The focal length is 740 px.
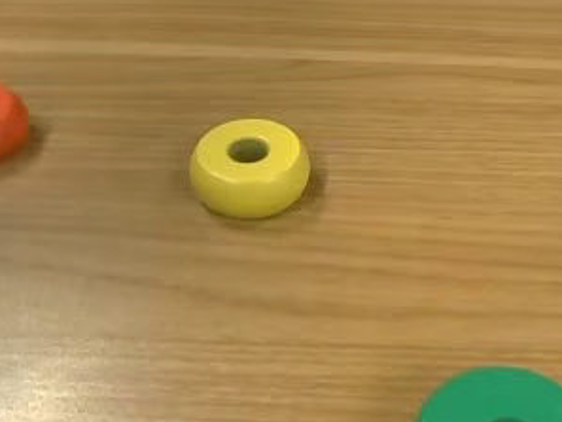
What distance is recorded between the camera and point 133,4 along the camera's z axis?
44.7cm

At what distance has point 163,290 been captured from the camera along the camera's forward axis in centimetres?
27.9

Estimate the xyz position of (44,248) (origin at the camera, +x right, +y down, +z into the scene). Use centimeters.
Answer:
(-9.1, 1.5, 30.0)

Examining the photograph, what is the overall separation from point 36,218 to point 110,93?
9.1 cm

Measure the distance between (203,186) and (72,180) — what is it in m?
0.064

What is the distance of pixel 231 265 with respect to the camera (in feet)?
0.941

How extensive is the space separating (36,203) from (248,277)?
0.100 metres

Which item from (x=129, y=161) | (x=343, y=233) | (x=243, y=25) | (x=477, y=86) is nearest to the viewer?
(x=343, y=233)

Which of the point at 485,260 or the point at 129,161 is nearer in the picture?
the point at 485,260

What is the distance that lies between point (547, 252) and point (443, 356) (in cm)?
6.9

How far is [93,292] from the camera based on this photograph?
28.1 centimetres

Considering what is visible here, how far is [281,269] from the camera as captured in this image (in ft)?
0.930

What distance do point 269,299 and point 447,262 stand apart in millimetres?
71

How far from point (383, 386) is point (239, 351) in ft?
0.169

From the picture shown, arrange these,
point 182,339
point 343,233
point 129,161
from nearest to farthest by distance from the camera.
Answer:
1. point 182,339
2. point 343,233
3. point 129,161

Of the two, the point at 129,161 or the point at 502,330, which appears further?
the point at 129,161

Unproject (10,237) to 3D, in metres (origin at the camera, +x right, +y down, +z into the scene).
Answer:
(-0.106, 0.011, 0.306)

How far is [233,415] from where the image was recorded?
23.7 cm

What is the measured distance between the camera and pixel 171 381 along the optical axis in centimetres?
24.9

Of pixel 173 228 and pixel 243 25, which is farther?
pixel 243 25

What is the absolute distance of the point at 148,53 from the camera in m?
0.406

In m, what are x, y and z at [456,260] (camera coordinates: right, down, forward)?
(0.069, 0.019, 0.282)

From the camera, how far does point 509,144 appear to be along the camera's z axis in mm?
334
